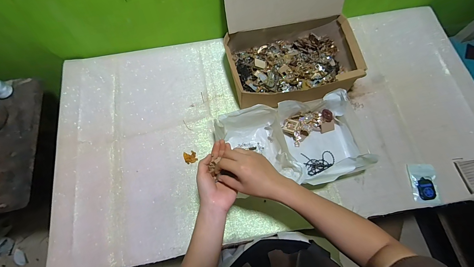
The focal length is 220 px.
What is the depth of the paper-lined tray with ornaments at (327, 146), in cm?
55.9
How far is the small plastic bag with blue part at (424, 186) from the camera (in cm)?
56.3
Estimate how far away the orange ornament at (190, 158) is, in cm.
59.4
